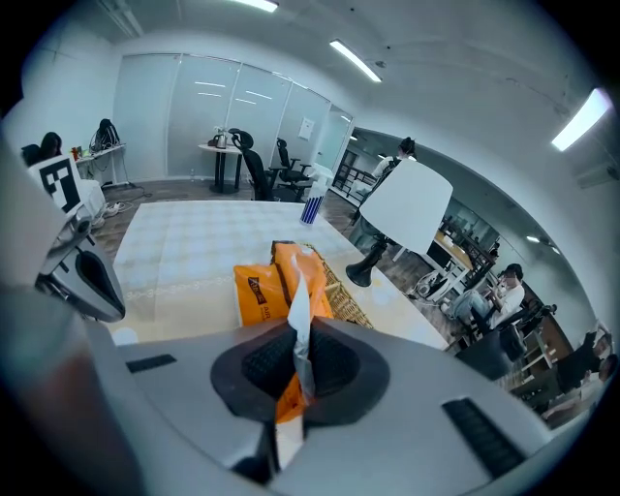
Is the distance from the camera to pixel x=390, y=178 smaller than the distance from the camera to pixel x=320, y=344? no
What distance separates pixel x=338, y=203 from the camera? roughly 3.709 m
Say the depth of pixel x=370, y=207. roughly 0.336 m
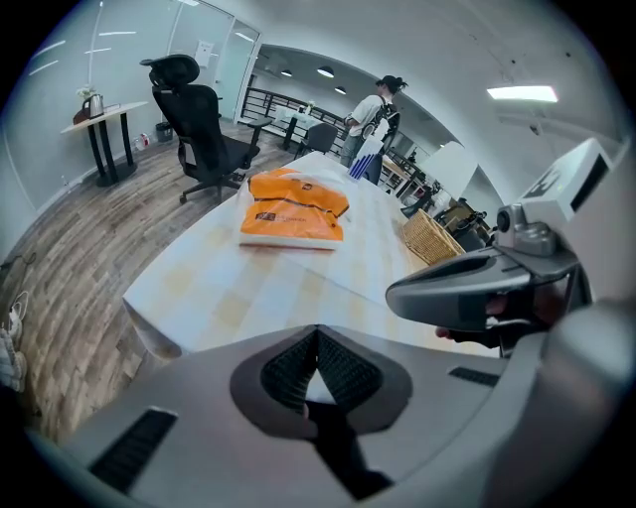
Is the distance from the camera to pixel x=354, y=242 smaller than the distance from the camera to pixel x=434, y=245? yes
What distance separates pixel x=192, y=327 from the camera? roughly 0.109 m
Say the depth of pixel x=404, y=327. roughly 0.218 m
